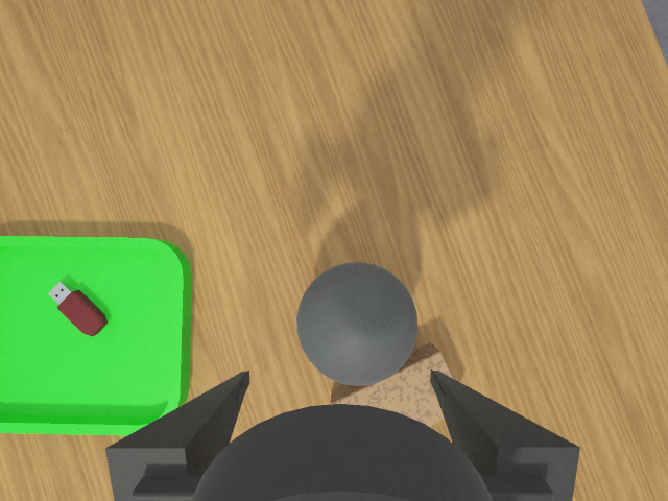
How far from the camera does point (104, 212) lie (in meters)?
0.241

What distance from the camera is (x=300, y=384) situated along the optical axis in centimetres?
23.6

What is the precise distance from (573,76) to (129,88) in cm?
32.6

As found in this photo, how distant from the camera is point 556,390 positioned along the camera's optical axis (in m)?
0.234

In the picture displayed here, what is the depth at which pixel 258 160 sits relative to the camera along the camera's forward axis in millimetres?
241

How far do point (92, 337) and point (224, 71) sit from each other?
0.216m

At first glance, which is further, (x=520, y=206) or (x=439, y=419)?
(x=520, y=206)

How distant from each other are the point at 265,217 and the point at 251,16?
0.151 m

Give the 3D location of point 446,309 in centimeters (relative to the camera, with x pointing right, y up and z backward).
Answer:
(8.1, -4.2, -23.7)

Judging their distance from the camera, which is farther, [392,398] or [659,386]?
[659,386]

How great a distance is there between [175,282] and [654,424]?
35.0cm

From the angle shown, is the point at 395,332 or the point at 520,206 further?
the point at 520,206

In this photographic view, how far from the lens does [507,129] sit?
0.789 ft

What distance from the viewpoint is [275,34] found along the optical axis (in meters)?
0.244

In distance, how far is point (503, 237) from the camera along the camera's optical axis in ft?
0.781

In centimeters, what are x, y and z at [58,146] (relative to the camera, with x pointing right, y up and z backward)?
(-20.3, 7.7, -24.3)

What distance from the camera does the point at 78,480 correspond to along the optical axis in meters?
0.236
